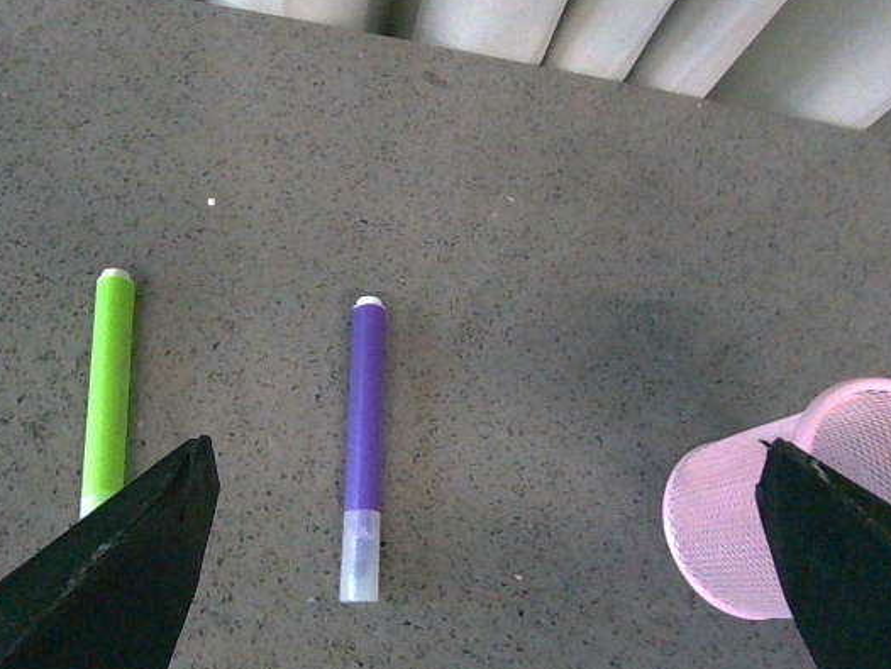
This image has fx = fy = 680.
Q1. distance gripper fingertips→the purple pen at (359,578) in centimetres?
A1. approximately 18.6 cm

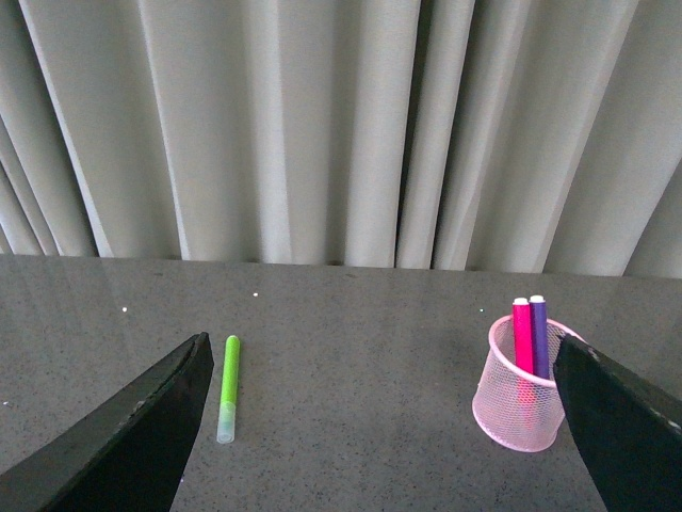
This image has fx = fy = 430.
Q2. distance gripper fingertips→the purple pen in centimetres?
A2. approximately 32.2 cm

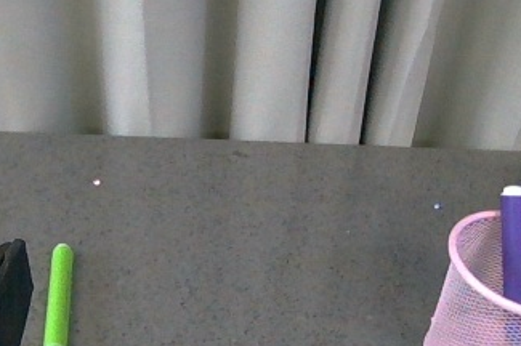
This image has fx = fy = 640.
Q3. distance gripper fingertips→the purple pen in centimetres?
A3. approximately 33.8 cm

